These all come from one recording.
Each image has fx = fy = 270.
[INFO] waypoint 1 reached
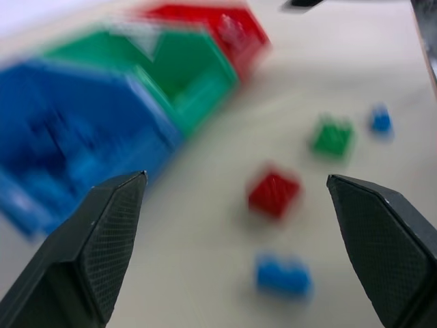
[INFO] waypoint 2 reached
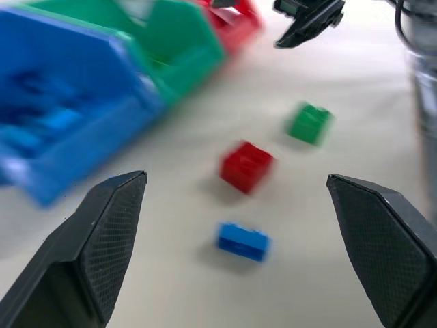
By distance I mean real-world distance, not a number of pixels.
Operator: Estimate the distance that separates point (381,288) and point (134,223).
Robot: 2.9 in
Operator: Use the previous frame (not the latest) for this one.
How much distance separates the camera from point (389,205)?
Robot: 2.7 in
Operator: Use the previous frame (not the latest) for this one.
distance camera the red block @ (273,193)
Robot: 7.8 in
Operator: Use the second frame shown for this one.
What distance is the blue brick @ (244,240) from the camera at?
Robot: 6.4 in
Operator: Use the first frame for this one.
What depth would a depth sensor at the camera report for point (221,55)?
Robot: 11.8 in
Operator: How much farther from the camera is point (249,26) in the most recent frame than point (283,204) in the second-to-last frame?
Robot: 6.3 in
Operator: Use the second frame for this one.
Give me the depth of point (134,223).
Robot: 3.5 in
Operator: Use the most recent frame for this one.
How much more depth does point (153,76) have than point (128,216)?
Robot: 5.5 in
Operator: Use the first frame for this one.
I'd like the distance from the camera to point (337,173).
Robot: 8.8 in
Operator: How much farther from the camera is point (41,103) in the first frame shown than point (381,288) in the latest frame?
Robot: 7.4 in
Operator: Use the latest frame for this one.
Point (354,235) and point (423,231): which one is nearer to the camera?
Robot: Point (423,231)
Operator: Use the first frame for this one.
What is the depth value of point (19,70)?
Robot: 9.4 in
